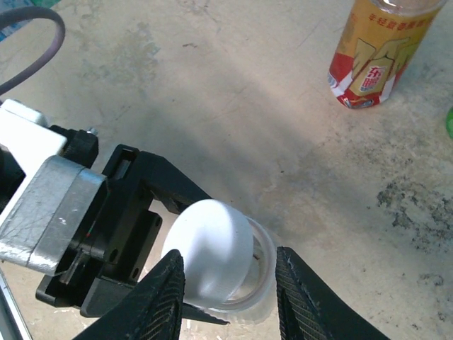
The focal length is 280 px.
Turn this photo 90° to the right: does the amber bottle near [375, 57] end up above or below the white cap near [213, 256]?
Answer:
Below.
Suppose the amber bottle near [375, 57] stays put and the white cap near [213, 256] gets nudged toward it. Seen from the camera, does the white cap near [213, 256] slide right or left?
Answer:
Right.
If both were identical tools, which would look larger to this wrist camera, the amber bottle near [375, 57] or the white cap near [213, 256]?
Answer:
The white cap.
